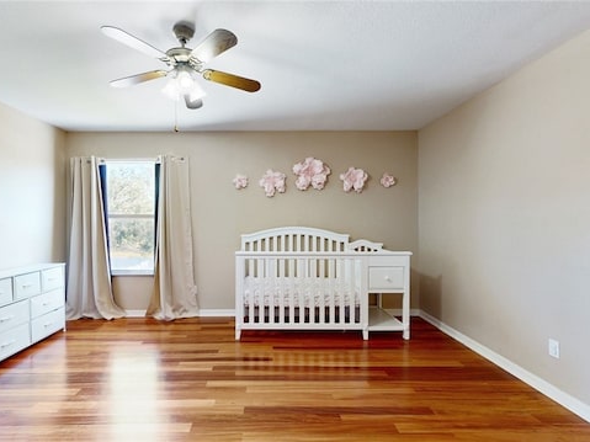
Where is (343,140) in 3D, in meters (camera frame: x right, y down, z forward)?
(0.57, -0.97, 4.22)

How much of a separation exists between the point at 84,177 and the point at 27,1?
2632mm

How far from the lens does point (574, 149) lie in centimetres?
221

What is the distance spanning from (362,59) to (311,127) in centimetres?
169

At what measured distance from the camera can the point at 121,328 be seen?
3505mm

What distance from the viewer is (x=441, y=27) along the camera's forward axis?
1982 mm

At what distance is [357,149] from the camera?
13.9ft

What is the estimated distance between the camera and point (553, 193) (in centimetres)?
235

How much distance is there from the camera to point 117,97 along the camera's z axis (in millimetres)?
2865

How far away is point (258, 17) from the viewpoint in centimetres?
180

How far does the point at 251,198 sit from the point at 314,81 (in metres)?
1.79

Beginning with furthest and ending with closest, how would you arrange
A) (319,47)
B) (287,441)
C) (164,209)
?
(164,209) > (319,47) > (287,441)

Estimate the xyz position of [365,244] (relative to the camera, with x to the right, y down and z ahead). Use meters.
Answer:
(0.80, 0.27, 4.09)

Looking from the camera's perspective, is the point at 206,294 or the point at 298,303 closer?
the point at 298,303

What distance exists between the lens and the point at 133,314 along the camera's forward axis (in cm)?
395

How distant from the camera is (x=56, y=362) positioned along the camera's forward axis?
2.60m

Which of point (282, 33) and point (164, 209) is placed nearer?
point (282, 33)

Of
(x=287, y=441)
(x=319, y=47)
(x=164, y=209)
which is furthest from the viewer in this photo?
(x=164, y=209)

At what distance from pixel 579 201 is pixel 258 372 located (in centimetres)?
235

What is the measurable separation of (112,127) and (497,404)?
4.29 m

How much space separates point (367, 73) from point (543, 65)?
112cm

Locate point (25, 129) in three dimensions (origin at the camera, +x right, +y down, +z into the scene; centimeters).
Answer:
(-274, -93, 323)

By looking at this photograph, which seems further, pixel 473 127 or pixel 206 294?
pixel 206 294
